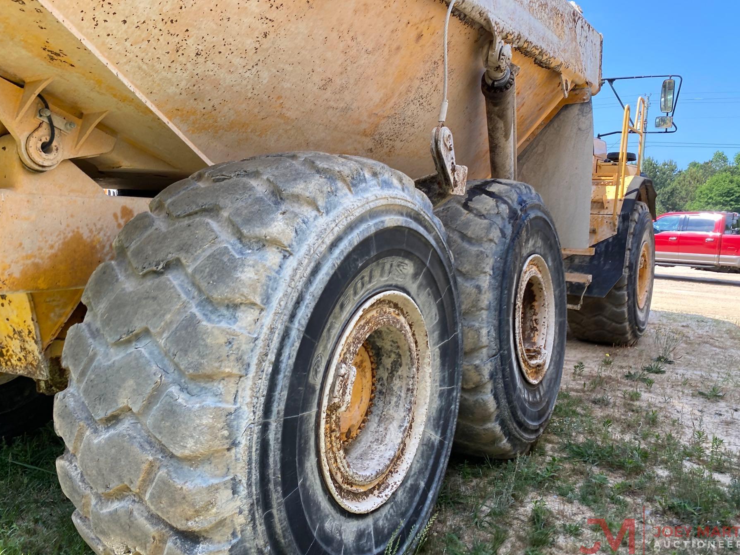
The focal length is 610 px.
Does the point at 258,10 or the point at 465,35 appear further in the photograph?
the point at 465,35

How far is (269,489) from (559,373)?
8.19 ft

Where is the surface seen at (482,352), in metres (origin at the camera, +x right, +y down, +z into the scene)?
(0.48, 0.32, 2.63)

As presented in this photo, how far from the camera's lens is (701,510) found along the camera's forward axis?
2.65 m

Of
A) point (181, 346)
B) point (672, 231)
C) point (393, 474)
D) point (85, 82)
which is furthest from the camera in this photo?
point (672, 231)

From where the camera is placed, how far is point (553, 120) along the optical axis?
4.50m

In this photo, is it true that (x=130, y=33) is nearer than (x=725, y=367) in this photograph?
Yes

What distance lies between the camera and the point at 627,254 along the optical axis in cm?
564

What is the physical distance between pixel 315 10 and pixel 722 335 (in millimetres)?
6950

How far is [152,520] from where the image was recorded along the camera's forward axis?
4.66 ft

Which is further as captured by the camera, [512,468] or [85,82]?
[512,468]

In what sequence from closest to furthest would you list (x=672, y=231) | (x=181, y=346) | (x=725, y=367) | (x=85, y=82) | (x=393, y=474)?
(x=181, y=346), (x=85, y=82), (x=393, y=474), (x=725, y=367), (x=672, y=231)

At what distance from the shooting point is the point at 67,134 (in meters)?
1.81

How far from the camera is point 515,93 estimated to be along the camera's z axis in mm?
3304

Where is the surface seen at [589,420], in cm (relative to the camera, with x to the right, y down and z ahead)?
(138, 89, 385)

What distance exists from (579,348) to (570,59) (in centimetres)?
327

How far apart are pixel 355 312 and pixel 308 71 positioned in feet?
3.02

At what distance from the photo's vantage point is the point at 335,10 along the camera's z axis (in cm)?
207

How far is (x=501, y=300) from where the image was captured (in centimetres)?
270

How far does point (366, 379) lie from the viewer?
7.42 ft

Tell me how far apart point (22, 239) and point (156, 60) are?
0.63m

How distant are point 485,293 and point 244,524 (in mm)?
1547

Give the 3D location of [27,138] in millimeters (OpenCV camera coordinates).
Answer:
(-960, -391, 1686)
